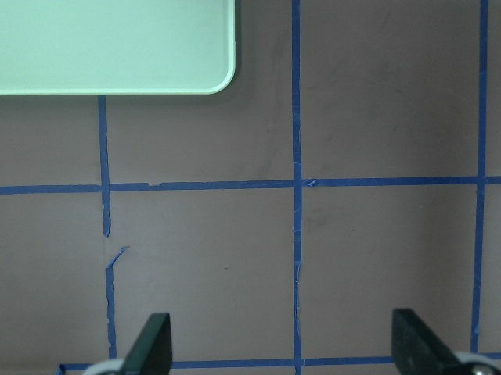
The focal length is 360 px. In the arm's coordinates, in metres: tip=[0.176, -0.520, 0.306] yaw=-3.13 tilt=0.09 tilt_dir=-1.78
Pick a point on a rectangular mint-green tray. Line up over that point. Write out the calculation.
Rectangular mint-green tray: at (63, 46)
Where the gripper would land: (259, 231)
Gap right in the image ≈ -0.231 m
Gap up in the image ≈ 0.235 m
Image right, in the arm's axes = (cos(yaw), sin(yaw)) = (cos(-3.13), sin(-3.13)) = (-1.000, -0.012)
Image up, in the arm's axes = (-sin(yaw), cos(yaw)) = (0.012, -1.000)
Move = gap right × image right + gap up × image up = -0.231 × (-1.000, -0.012) + 0.235 × (0.012, -1.000) = (0.234, -0.232) m
Target = tip + move = (0.176, -0.520) + (0.234, -0.232) = (0.410, -0.752) m
Distance to move = √(0.234² + (-0.232)²) = 0.330 m
Lined up before the move (within 0.02 m)? 0.330 ≥ 0.02, so no
